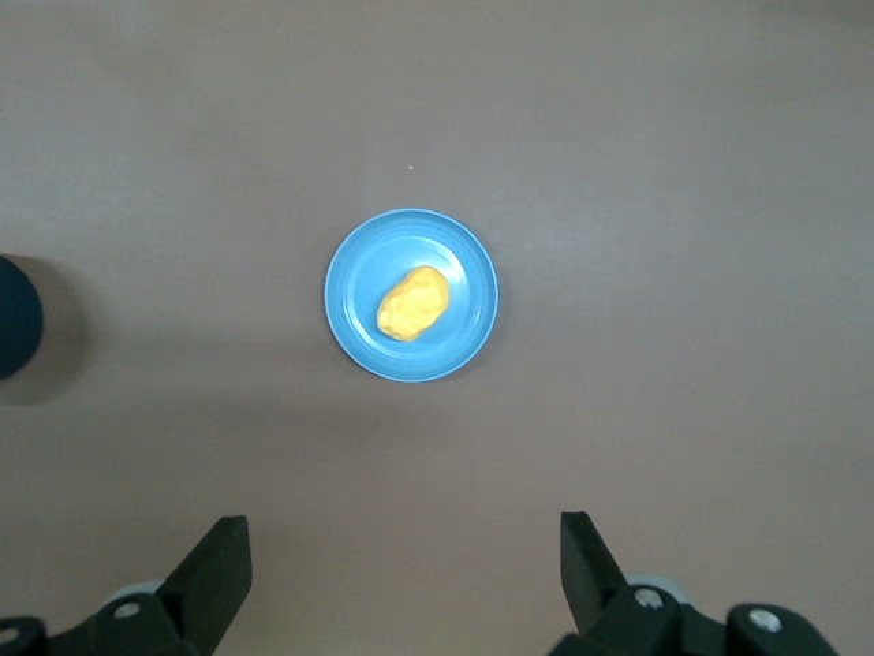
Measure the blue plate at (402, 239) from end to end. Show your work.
True size ≈ 20.0 cm
Edges: (411, 209), (411, 381)
Size in the image = 381 - 209 = 172 px
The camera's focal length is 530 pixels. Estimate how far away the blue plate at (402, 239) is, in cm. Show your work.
Depth = focal length * true size / size in the image = 530 * 20.0 / 172 = 61.6 cm
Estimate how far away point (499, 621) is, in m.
0.67
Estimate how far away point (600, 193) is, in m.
0.62
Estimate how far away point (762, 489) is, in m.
0.66
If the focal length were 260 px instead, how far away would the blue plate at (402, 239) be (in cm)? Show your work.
Depth = focal length * true size / size in the image = 260 * 20.0 / 172 = 30.2 cm
